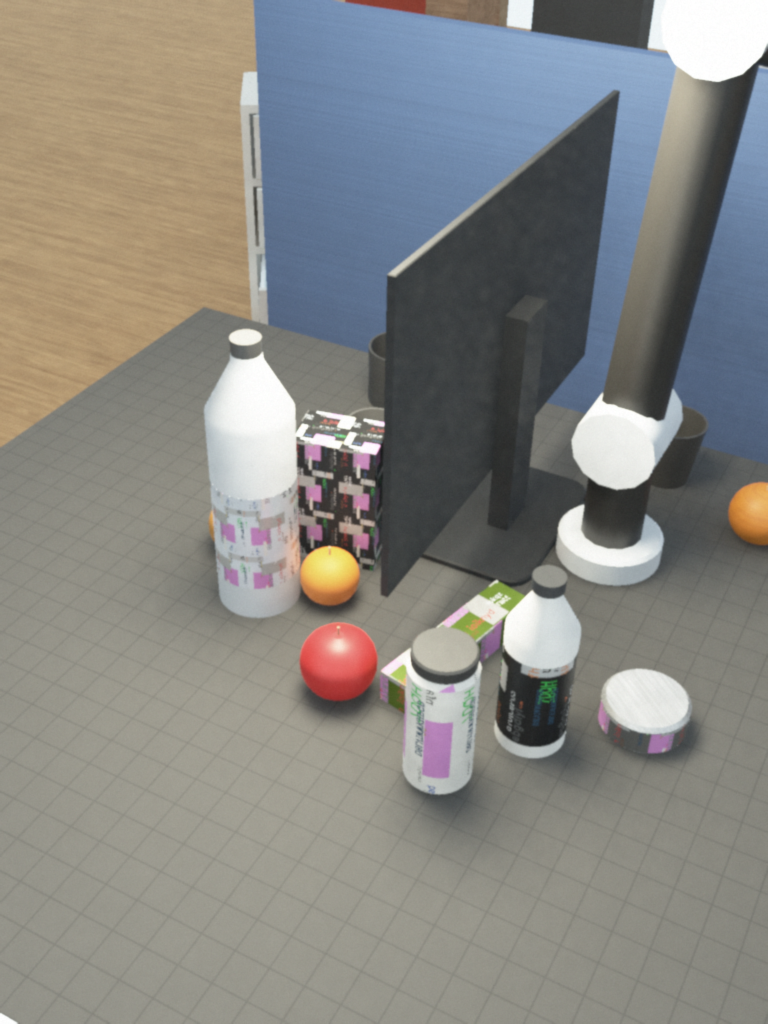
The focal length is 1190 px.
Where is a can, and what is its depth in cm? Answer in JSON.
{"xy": [644, 711], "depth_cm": 111.8}
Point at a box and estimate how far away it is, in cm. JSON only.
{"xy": [340, 485], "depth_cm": 127.3}
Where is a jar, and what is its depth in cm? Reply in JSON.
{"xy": [441, 710], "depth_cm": 100.8}
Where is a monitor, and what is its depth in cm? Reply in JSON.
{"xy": [491, 364], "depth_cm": 123.6}
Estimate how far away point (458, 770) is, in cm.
106.0
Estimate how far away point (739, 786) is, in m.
1.093
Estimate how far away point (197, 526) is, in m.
1.391
